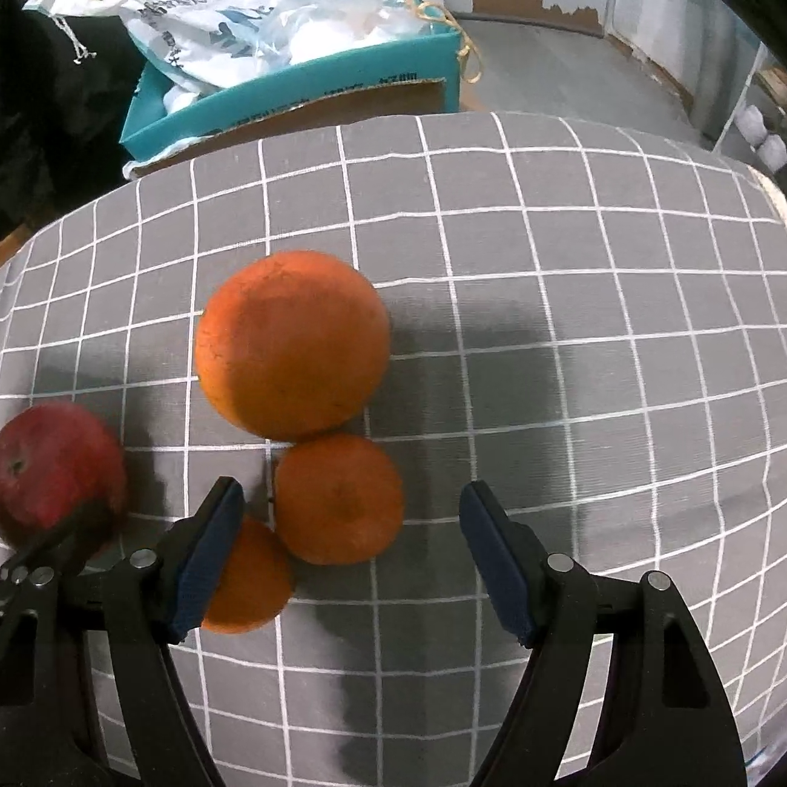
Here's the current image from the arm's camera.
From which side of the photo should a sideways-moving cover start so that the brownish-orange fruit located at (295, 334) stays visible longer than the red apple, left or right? left
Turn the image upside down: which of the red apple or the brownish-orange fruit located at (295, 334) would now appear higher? the red apple
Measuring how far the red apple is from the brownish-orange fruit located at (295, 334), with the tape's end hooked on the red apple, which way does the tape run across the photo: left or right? right
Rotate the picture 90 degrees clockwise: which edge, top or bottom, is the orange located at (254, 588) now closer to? top
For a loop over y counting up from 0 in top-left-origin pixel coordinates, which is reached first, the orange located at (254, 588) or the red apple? the red apple
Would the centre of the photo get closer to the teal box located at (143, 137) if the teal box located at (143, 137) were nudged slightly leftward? no
